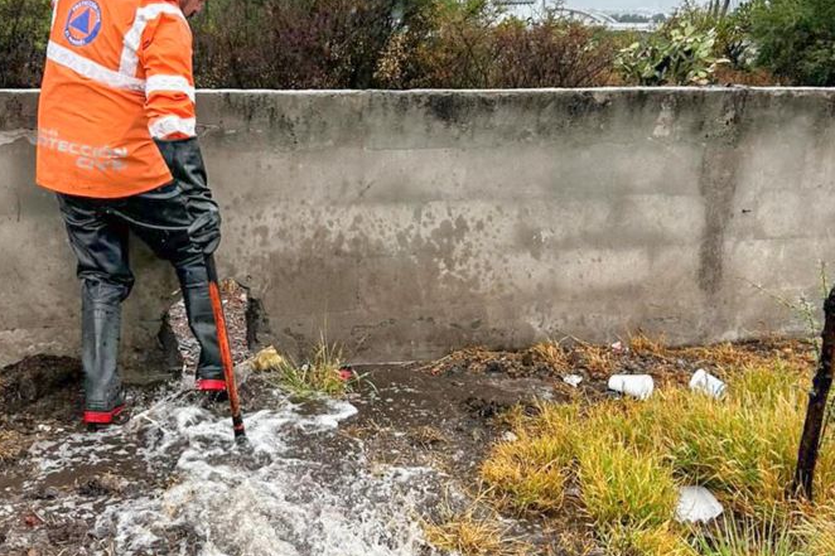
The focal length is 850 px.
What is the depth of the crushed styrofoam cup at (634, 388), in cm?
434.4
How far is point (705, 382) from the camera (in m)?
4.285
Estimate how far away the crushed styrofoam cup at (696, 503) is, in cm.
330.7
